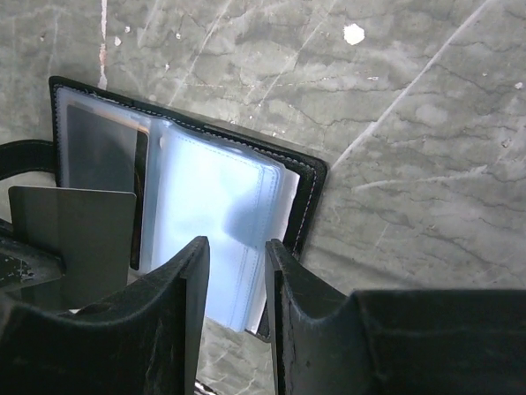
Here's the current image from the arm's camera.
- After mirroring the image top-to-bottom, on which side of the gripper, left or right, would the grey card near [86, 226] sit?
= left
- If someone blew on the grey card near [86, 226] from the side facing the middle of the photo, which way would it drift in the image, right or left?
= left
